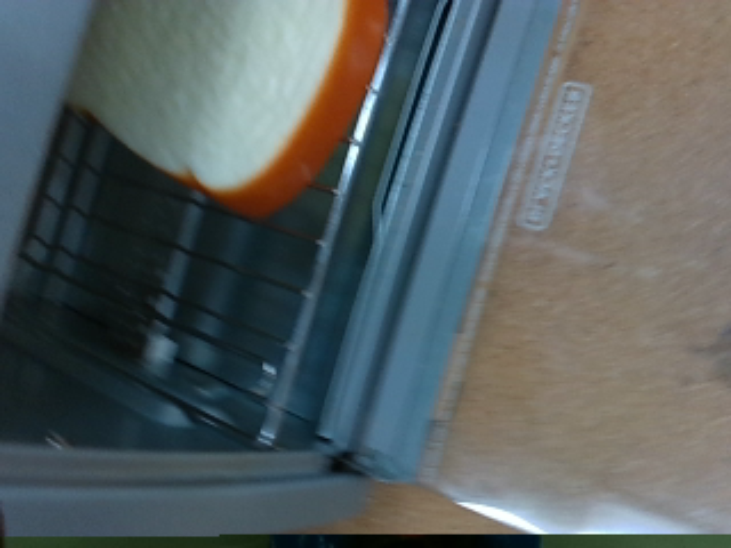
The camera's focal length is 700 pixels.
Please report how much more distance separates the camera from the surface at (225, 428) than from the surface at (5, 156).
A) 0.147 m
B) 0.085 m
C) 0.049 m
B) 0.085 m
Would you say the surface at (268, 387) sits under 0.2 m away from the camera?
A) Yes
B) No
B) No
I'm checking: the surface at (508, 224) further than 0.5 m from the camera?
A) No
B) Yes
A) No
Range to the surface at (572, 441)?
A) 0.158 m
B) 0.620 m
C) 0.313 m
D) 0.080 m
C) 0.313 m
